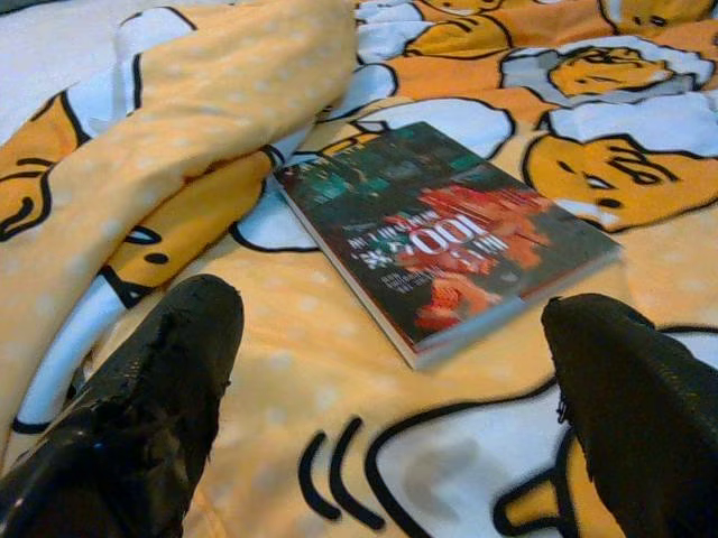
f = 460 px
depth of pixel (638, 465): 70 mm.
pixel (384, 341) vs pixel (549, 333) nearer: Pixel (549, 333).
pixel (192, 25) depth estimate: 491 mm.
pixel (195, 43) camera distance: 375 mm.
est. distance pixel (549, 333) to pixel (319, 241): 206 mm.
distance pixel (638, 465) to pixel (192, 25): 561 mm.
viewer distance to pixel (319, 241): 294 mm.
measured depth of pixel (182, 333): 75 mm.
